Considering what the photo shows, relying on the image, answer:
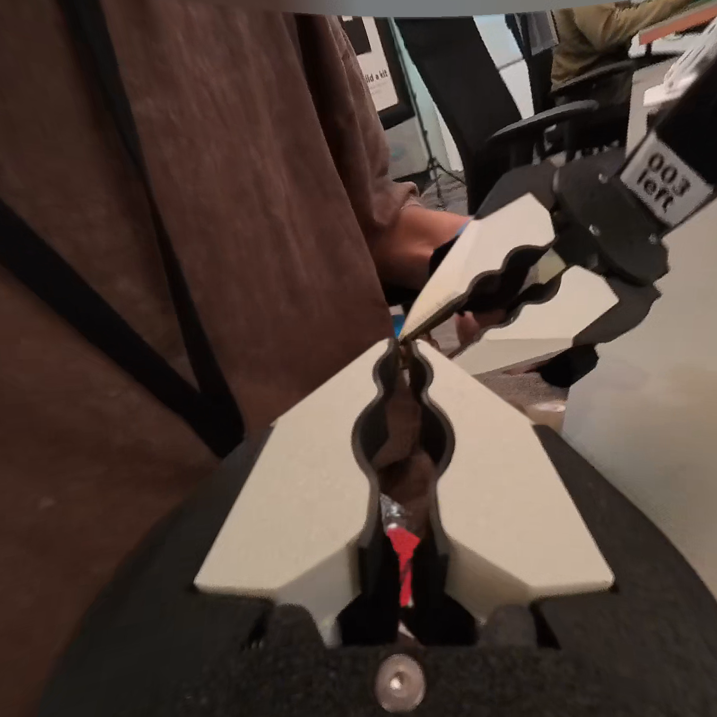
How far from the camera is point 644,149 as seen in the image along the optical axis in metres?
0.195

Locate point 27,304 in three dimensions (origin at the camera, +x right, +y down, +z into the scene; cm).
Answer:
(-10.9, -1.7, 16.1)

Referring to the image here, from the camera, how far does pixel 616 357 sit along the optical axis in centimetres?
31.2

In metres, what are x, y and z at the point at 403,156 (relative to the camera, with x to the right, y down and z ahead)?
(0.482, -1.971, 4.319)

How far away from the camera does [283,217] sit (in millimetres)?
251

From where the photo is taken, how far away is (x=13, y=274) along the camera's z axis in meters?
0.158

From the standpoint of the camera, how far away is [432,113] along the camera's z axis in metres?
4.233

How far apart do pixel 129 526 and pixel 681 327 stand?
0.382m

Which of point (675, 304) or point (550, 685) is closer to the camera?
point (550, 685)

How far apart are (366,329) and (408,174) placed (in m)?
4.565

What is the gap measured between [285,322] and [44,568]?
146 millimetres

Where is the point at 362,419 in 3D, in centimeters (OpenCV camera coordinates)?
(0.2, 1.4, 9.7)

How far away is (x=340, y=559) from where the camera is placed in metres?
0.067

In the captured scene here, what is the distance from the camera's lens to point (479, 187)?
3.903 feet

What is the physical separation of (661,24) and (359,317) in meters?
1.911

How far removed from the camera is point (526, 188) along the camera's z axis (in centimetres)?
19.4

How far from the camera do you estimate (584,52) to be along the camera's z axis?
1.710 metres

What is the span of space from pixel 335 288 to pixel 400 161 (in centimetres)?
452.5

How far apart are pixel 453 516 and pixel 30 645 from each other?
170 millimetres
